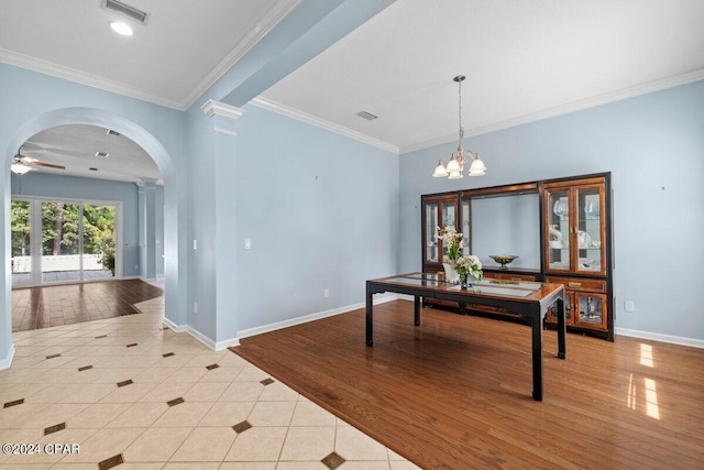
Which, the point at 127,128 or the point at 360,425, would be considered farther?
the point at 127,128

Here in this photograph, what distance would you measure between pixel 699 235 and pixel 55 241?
40.6 feet

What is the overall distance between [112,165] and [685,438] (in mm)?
9480

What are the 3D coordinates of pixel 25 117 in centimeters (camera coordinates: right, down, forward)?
(-314, -113, 292)

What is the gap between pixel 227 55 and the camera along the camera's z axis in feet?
9.52

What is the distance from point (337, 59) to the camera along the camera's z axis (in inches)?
119

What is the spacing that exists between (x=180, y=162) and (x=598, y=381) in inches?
197

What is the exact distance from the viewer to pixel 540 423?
2.01 metres

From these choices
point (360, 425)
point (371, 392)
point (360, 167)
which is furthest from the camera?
point (360, 167)

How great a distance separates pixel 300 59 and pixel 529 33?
197cm

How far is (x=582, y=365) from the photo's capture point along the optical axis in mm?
2850

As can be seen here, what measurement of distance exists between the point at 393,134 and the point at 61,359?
5.22m

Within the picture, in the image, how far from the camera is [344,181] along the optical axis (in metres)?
5.01

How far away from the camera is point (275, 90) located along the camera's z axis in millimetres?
3654

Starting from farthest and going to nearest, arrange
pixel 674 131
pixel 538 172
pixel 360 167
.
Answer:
pixel 360 167, pixel 538 172, pixel 674 131

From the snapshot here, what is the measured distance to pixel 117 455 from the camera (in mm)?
1744

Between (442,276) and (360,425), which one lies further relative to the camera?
(442,276)

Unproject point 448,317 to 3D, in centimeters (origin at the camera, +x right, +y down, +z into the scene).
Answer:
(144, 124, 455)

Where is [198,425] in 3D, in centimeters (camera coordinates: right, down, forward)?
(-102, 126, 202)

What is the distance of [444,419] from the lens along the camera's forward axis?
6.74 feet

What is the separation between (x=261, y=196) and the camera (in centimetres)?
391

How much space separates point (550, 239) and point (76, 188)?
10.9 m

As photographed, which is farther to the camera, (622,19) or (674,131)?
(674,131)
